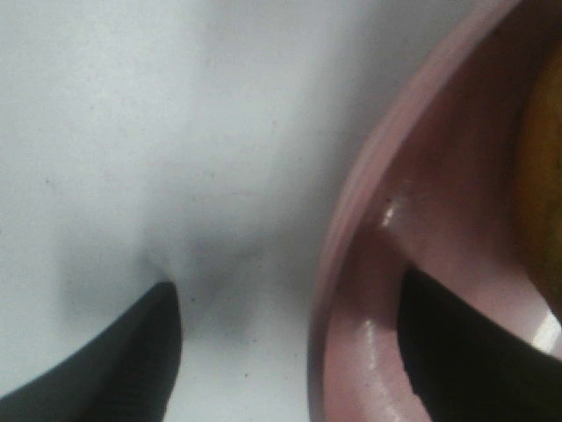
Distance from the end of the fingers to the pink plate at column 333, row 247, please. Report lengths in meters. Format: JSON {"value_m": 0.03}
